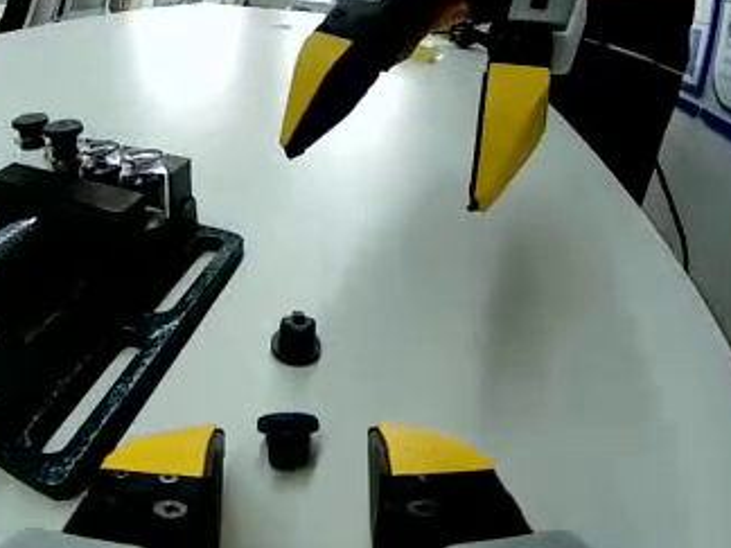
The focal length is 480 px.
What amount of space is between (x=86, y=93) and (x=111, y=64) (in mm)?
159

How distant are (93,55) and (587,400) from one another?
2.449ft

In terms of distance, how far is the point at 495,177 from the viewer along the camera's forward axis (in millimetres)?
132

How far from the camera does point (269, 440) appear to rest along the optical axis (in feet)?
0.434

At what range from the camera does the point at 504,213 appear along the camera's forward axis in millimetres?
317

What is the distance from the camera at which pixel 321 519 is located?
0.123 metres

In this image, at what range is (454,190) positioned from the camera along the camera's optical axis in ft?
1.103

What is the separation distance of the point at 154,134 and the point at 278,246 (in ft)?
0.608

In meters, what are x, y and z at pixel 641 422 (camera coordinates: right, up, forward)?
(0.118, -0.066, 0.170)

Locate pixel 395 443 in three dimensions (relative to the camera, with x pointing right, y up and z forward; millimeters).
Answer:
(8, -39, 104)

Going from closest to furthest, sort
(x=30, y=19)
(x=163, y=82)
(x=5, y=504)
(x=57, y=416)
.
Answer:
1. (x=5, y=504)
2. (x=57, y=416)
3. (x=163, y=82)
4. (x=30, y=19)

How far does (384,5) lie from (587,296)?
0.184m

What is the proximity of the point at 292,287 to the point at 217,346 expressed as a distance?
5.0 cm

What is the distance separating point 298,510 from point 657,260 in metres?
0.298

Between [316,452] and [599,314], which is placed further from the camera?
[599,314]

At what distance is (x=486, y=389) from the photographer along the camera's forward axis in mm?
178

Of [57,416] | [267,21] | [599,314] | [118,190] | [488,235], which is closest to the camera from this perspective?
[57,416]

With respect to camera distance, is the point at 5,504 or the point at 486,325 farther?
the point at 486,325

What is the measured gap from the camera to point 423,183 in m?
0.335

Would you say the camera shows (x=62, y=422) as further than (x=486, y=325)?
No

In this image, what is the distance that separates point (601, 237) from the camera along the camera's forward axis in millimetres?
312

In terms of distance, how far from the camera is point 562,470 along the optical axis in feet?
0.488

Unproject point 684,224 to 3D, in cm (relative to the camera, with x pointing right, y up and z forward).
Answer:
(158.4, 18.1, 194.6)
